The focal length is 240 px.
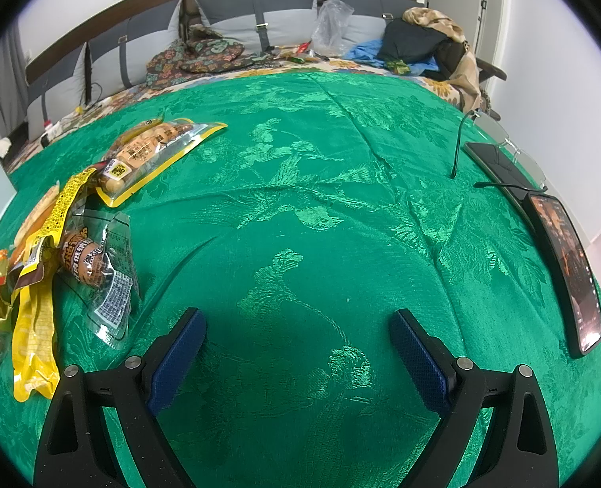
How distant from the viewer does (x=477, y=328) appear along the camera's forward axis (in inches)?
4.22

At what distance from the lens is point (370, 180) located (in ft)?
0.586

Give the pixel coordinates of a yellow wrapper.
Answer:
(35, 338)

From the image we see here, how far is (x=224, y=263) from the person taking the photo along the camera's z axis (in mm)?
135

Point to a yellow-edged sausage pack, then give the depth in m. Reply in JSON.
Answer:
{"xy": [155, 152], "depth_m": 0.185}

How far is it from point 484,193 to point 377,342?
18.0cm

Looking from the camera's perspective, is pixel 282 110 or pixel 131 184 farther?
pixel 282 110

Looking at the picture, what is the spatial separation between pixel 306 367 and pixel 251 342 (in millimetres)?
29

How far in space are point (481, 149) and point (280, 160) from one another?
0.767 ft

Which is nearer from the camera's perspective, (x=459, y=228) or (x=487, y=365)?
(x=487, y=365)

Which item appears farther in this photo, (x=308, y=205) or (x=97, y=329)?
(x=308, y=205)

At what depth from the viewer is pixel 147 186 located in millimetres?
180

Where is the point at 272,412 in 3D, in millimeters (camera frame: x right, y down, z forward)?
(-12, 74, 89)

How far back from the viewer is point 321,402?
9.2cm

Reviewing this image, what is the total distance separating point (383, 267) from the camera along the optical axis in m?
0.133

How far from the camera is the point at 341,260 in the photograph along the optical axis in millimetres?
136

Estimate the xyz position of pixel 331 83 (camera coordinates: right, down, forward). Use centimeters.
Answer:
(5.3, -26.5, 34.2)

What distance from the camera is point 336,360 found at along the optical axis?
0.103 meters

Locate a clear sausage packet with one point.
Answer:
(99, 267)

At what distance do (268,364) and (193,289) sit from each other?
58 millimetres
